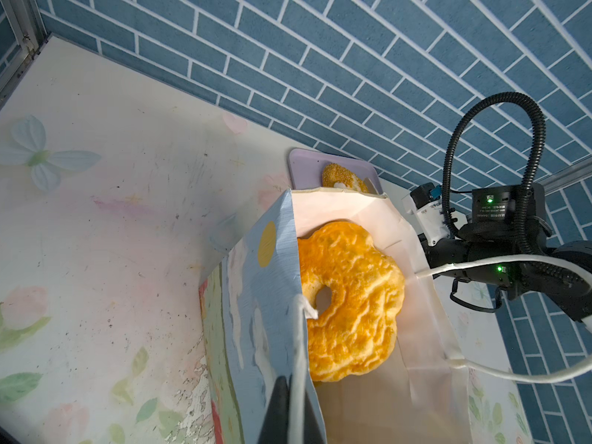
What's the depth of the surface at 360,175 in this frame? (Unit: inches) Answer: Looks like 26.0 inches.
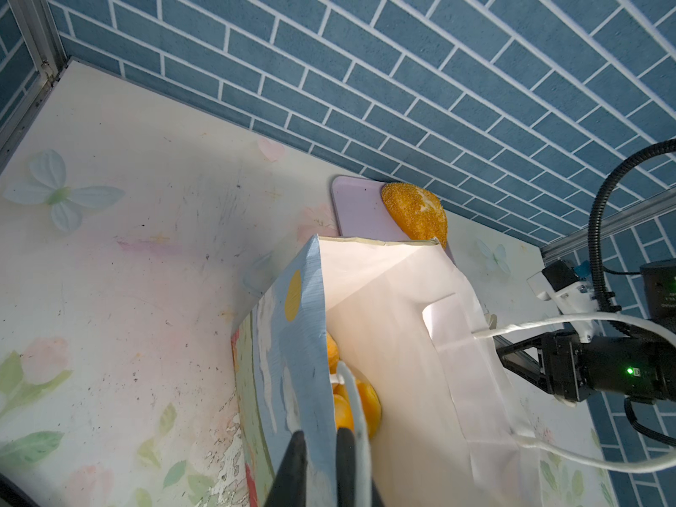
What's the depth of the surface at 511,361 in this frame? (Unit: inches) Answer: Looks like 14.8 inches.
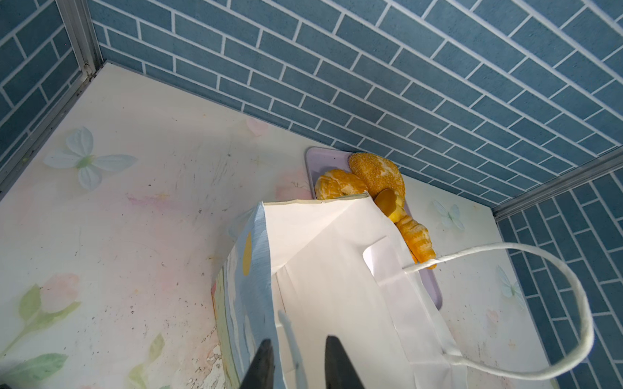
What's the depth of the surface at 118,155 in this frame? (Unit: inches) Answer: Looks like 15.8 inches.
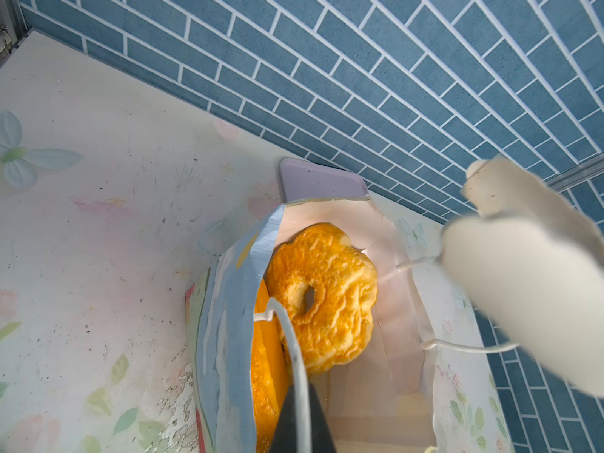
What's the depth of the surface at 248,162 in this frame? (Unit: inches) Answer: Looks like 22.1 inches.
